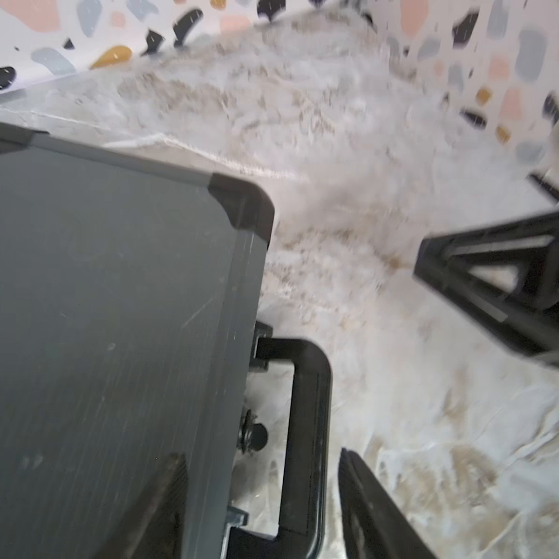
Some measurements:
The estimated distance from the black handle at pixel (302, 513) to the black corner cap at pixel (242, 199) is 17.6 centimeters.
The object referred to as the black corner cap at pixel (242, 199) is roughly 5.0 centimeters long.
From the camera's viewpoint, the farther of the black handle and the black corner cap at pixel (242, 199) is the black corner cap.
